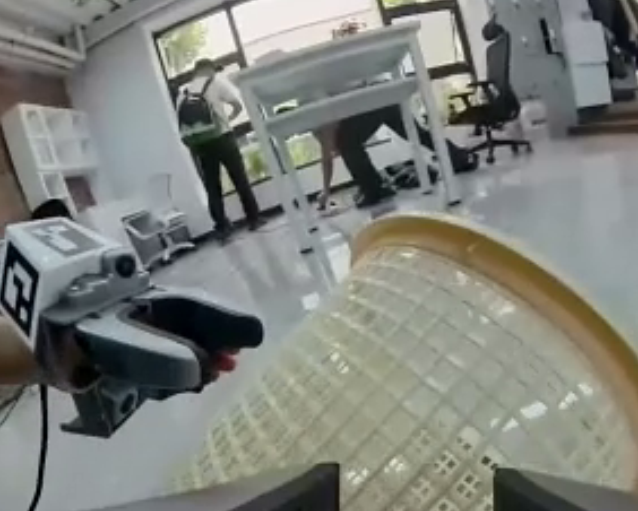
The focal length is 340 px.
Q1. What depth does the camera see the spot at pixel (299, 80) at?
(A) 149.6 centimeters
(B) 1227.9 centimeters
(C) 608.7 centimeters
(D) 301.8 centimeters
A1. A

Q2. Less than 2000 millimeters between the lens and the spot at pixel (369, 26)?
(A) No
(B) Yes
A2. A

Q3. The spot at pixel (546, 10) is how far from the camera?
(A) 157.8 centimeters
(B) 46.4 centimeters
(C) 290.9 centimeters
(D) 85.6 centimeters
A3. C

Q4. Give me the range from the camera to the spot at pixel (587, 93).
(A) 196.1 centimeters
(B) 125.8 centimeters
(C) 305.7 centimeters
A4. C

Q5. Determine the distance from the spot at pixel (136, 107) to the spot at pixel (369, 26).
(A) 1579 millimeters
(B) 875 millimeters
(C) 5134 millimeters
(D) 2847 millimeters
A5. D

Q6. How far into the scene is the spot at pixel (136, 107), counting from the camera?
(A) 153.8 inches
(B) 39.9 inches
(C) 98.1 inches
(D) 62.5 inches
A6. A

